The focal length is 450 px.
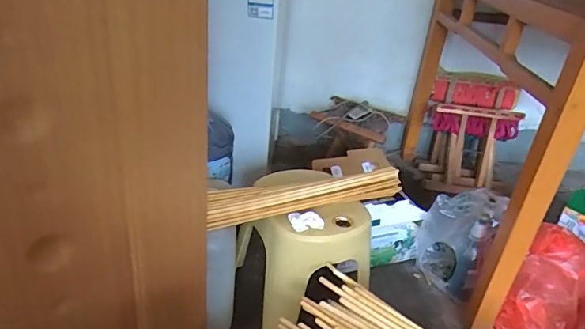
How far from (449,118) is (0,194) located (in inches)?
55.76

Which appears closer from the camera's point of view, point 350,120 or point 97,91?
point 97,91

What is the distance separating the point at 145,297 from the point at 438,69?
4.368 ft

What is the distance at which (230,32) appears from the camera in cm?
128.1

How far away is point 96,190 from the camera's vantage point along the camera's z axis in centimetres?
65.0

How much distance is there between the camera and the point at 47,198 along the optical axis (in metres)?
0.574

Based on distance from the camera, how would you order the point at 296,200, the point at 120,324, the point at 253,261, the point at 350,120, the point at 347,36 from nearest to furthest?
1. the point at 120,324
2. the point at 296,200
3. the point at 253,261
4. the point at 350,120
5. the point at 347,36

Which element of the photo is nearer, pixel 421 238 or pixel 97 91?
pixel 97 91

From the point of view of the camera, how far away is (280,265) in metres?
0.914

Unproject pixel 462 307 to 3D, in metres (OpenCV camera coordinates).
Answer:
(0.441, 0.371, 1.163)

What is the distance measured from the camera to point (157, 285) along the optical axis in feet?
2.530

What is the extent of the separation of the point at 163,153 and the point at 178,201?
0.088 meters

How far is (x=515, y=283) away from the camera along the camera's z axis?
102.8 centimetres

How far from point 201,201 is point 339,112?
1.017 meters

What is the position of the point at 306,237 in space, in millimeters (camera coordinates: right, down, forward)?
(28, 147, 901)

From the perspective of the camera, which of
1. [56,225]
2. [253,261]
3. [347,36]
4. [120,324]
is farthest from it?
[347,36]

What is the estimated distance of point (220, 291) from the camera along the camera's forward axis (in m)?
0.938

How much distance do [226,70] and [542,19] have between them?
97.3cm

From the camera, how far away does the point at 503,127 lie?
1.625 m

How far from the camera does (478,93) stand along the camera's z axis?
1.730m

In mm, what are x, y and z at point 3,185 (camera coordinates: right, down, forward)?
(-337, 24, 522)

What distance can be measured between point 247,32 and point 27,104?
0.820 m

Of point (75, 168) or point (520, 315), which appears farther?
point (520, 315)
